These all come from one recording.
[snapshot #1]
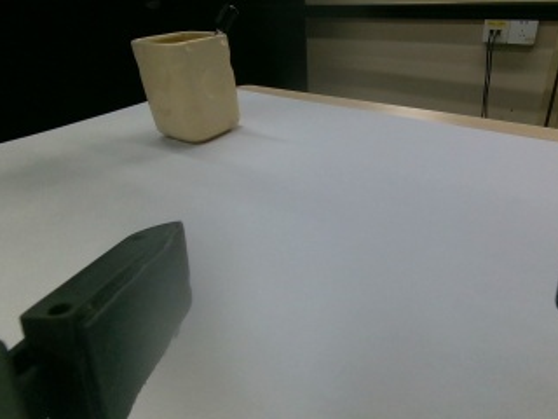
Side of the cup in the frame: left.
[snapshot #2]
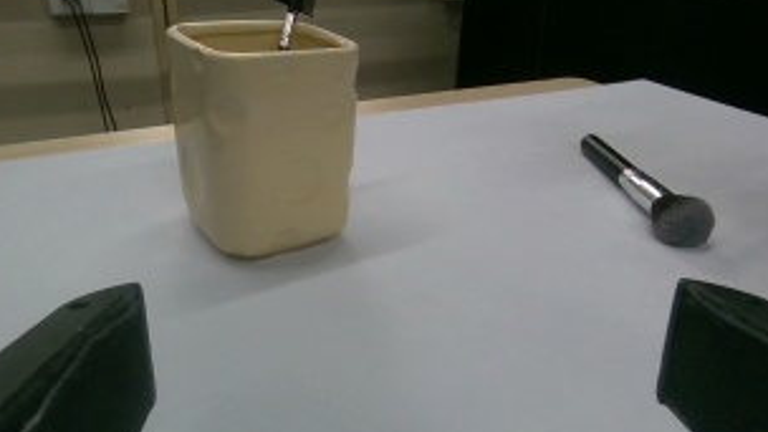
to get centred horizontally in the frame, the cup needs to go right.
